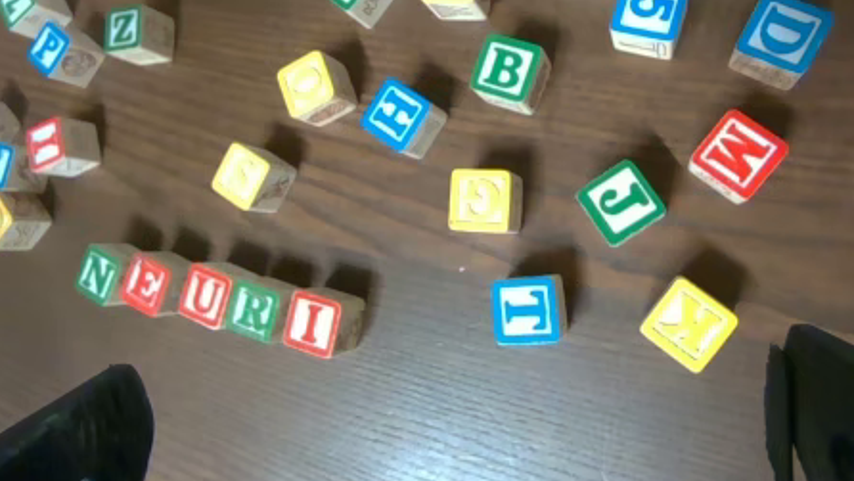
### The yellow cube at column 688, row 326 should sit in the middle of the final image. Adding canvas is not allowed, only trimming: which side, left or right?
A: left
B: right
A

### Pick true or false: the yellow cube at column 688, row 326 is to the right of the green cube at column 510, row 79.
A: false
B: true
B

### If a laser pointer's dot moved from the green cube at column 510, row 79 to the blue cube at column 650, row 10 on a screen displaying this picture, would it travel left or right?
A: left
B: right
B

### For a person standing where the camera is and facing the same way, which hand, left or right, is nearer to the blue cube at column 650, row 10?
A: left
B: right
B

